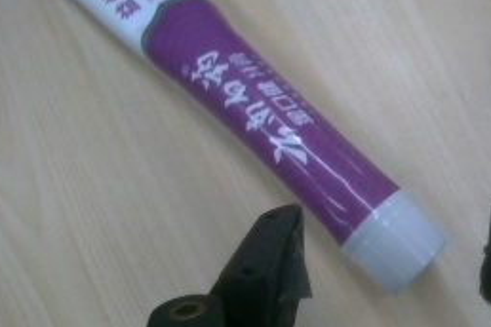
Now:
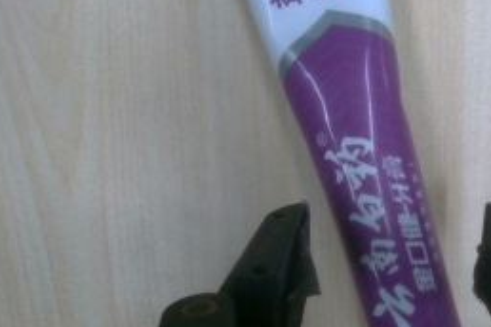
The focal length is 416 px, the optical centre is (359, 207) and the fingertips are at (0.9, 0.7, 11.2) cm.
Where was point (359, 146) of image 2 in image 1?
[209, 58]
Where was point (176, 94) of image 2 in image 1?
[96, 128]
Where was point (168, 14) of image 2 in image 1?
[71, 79]
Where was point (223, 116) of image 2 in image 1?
[135, 125]
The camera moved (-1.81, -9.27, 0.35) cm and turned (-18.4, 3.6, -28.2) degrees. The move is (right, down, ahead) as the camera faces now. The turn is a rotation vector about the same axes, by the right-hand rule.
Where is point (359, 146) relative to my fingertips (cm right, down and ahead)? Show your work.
Match in image 1: (209, 58)
Lens distortion: small
With the camera's turn undone = (209, 58) rotated by (18.4, -3.6, 28.2) degrees = (291, -201)
Shift in y = -201 - 146 = -347 px
Pixels from centre = -201 - 207 = -408 px
Depth = (focal length · move down - pixels from centre · move ahead) / shift = (416 · (-9.27) - (-408) · 0.35) / (-347) = (-3856.32 - (-142.8)) / (-347) = -3713.52 / (-347) = 10.7 cm
Right of the camera = (x - centre x) · depth / focal length = (359 - 359) · 10.7 / 416 = 0.0 cm
Down from the camera = (y - centre y) · depth / focal length = (146 - 207) · 10.7 / 416 = -1.6 cm
From the fingertips = (right, down, depth) - fingertips = (0.0, -1.6, 10.7) - (0.9, 0.7, 11.2) = (-0.9, -2.3, -0.5) cm
Between the fingers? no
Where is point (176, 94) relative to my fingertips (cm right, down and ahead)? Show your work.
Match in image 1: (96, 128)
Lens distortion: small
With the camera's turn undone = (96, 128) rotated by (18.4, -3.6, 28.2) degrees = (128, -186)
Shift in y = -186 - 94 = -280 px
Pixels from centre = -186 - 207 = -393 px
Depth = (focal length · move down - pixels from centre · move ahead) / shift = (416 · (-9.27) - (-393) · 0.35) / (-280) = (-3856.32 - (-137.55)) / (-280) = -3718.77 / (-280) = 13.3 cm
Right of the camera = (x - centre x) · depth / focal length = (176 - 359) · 13.3 / 416 = -5.9 cm
Down from the camera = (y - centre y) · depth / focal length = (94 - 207) · 13.3 / 416 = -3.6 cm
From the fingertips = (right, down, depth) - fingertips = (-5.9, -3.6, 13.3) - (0.9, 0.7, 11.2) = (-6.8, -4.3, 2.1) cm
Between the fingers? no
